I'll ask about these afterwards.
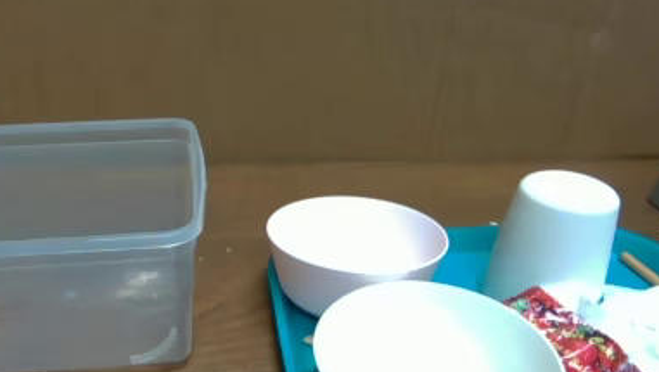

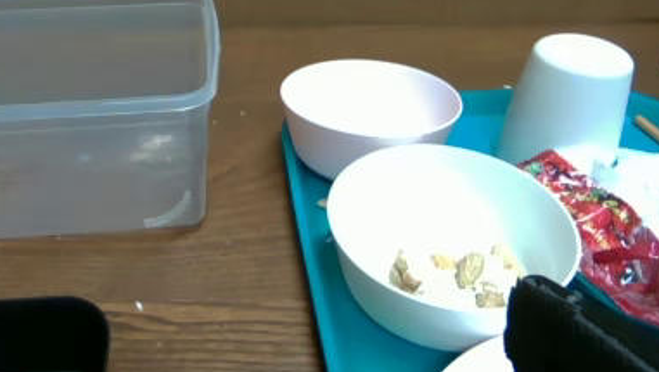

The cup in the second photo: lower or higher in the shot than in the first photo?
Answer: higher
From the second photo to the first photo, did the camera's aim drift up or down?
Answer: up
